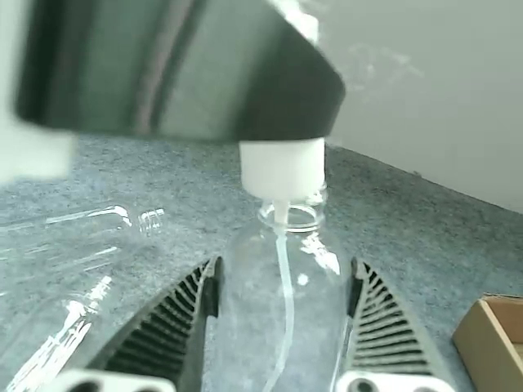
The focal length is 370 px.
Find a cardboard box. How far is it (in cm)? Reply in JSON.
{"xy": [489, 334], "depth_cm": 21.7}
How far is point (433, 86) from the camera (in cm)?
38.1
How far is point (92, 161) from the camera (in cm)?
34.0
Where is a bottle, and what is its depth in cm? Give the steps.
Pixel: (282, 308)
Endpoints: (223, 261), (348, 272)
Size in the image = √((348 − 223)² + (272 − 261)²) = 125 px
Actual size ≈ 4.0 cm
Distance from the camera = focal length × actual size ÷ size in the image = 370 × 4.0 ÷ 125 = 11.8 cm
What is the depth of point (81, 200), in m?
0.295
